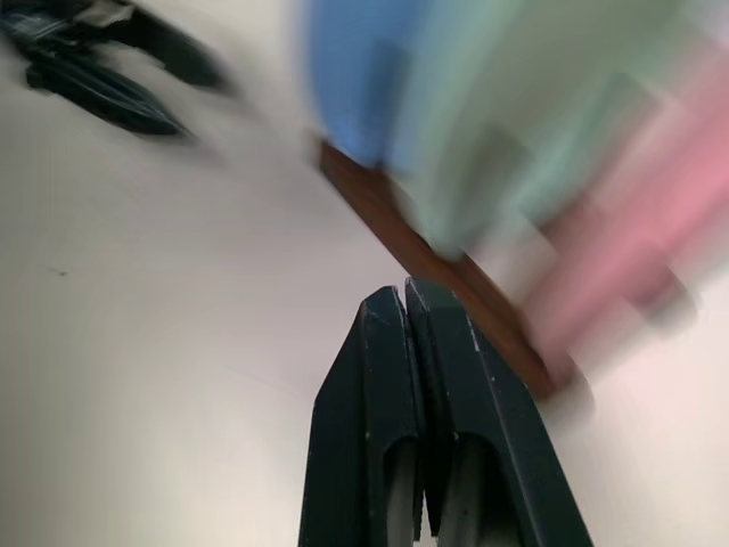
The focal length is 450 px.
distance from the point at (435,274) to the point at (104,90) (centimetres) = 19
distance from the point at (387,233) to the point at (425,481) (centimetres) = 19
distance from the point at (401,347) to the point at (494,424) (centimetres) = 2
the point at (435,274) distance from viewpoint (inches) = 9
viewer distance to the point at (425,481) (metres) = 0.06
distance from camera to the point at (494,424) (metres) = 0.06
